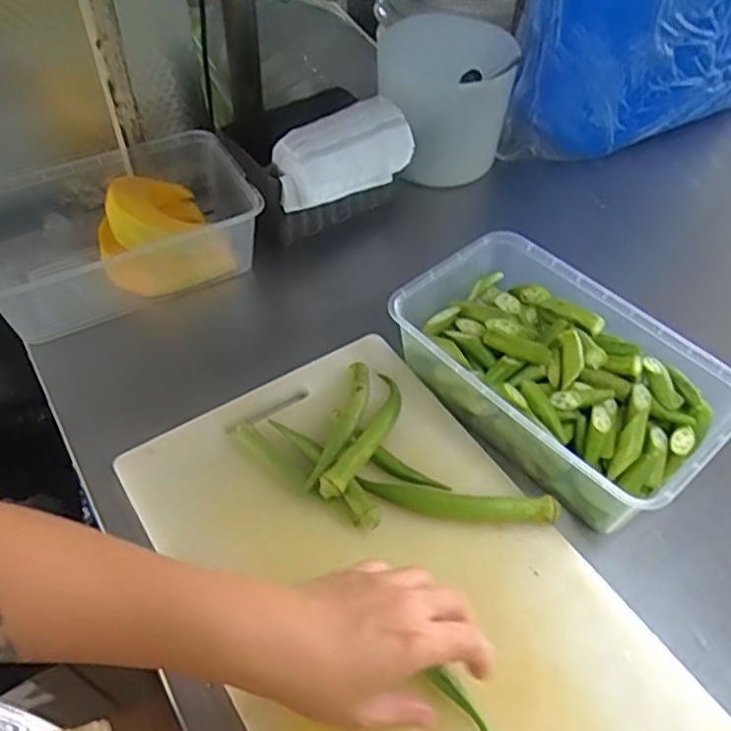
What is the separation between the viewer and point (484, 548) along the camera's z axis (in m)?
0.48

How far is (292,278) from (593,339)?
12.20 inches

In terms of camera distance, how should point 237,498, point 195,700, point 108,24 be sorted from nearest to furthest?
point 195,700 → point 237,498 → point 108,24

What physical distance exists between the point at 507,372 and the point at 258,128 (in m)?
0.35

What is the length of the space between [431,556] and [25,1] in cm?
56.3

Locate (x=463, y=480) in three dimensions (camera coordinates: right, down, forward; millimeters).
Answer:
(74, 87, 524)

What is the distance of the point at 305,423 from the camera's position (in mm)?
558

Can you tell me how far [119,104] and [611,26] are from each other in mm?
500

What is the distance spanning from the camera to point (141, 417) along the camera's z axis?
734 millimetres

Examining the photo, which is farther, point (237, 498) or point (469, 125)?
point (469, 125)

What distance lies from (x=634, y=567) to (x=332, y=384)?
269mm

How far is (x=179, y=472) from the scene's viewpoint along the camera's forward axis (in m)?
0.51

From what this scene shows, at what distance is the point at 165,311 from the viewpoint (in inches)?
26.02

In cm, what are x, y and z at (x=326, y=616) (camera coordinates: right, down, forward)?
(-2.0, 12.7, 35.0)

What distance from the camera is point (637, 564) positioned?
499 millimetres

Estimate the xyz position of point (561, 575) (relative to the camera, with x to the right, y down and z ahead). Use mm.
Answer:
(135, 145, 477)

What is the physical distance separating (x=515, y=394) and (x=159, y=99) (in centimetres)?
45.9

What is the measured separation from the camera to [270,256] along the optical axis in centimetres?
67.7

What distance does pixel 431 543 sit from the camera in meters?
0.48

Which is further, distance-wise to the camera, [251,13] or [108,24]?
[251,13]

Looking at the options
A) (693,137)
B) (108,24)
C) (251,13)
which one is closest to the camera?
(108,24)

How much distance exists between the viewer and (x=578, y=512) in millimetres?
517

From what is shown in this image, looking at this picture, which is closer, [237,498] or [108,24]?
[237,498]
